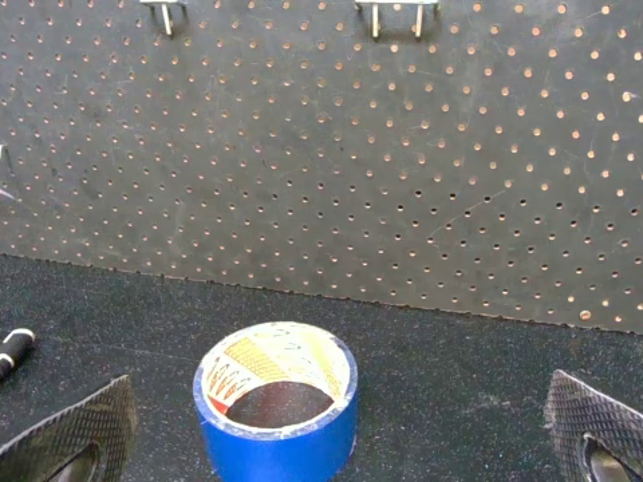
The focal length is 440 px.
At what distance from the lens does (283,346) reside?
29.1 centimetres

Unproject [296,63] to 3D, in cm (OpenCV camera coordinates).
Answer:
(-1.8, -12.9, 32.0)

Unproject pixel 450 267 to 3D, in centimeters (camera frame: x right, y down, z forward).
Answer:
(10.6, 2.1, 35.6)

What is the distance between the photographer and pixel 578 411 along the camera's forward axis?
3.30 inches

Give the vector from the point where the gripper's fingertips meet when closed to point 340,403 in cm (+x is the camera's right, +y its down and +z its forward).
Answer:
(0.6, 5.7, 13.9)

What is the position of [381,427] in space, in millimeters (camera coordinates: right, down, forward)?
(38, 118, 274)

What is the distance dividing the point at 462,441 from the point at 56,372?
285 millimetres

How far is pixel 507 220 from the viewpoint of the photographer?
1.075ft

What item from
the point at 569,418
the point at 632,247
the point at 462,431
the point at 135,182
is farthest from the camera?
the point at 135,182

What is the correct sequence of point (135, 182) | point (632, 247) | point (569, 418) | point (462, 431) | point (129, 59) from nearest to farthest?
point (569, 418) → point (462, 431) → point (632, 247) → point (129, 59) → point (135, 182)

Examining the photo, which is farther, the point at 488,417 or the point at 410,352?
the point at 410,352

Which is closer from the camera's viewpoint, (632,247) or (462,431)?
(462,431)

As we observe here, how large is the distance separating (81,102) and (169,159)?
0.09m

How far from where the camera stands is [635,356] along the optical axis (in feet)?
1.05

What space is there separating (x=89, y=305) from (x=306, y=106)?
256 mm

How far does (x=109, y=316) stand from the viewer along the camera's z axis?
1.242 ft

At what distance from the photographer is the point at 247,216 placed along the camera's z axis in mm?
384

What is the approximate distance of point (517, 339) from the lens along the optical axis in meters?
0.34

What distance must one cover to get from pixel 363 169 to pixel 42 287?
0.32 metres

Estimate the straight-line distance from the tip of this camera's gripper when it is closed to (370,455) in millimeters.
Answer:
188

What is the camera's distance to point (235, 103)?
34.4cm

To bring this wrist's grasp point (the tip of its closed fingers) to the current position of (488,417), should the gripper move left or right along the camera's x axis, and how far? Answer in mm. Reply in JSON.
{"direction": "right", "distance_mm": 104}

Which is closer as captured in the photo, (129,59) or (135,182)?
(129,59)

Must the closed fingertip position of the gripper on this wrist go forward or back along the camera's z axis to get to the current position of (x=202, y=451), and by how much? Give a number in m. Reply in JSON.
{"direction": "forward", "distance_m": 0.164}

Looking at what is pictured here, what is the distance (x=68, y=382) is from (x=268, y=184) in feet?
0.67

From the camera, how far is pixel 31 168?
0.42 metres

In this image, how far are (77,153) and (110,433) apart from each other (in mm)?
376
